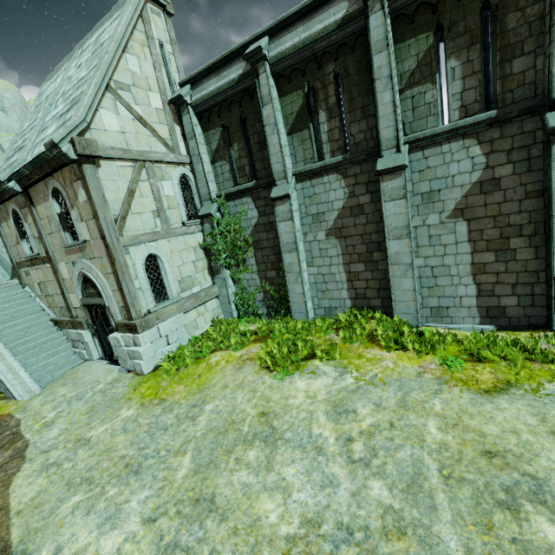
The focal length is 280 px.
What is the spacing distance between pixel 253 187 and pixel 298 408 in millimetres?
8165

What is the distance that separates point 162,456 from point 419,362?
6.13 meters

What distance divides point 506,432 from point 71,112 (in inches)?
549

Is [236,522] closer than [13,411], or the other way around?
[236,522]

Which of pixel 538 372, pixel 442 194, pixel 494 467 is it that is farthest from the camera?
pixel 442 194

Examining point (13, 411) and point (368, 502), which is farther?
point (13, 411)

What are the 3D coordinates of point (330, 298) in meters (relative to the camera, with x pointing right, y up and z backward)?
(1.98, -0.79, -10.32)

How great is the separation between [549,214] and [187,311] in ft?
37.3

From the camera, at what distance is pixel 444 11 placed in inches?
275

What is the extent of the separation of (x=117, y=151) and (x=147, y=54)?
4489 millimetres

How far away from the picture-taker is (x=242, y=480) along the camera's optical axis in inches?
195

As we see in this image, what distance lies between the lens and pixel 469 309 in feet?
26.8

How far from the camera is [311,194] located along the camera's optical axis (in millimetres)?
9906

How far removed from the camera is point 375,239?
359 inches

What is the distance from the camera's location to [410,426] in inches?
196

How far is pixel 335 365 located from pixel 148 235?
770cm

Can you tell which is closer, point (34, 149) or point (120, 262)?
point (120, 262)

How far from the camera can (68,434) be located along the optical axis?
7285mm

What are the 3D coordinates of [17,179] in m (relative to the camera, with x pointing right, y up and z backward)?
(-9.40, 3.56, -10.05)

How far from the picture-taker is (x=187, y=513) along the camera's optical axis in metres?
4.57

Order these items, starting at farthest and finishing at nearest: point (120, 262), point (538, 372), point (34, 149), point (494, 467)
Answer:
point (34, 149) → point (120, 262) → point (538, 372) → point (494, 467)

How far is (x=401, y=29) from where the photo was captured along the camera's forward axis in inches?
295

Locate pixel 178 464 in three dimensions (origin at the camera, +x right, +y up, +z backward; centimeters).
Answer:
(-200, -376, -559)
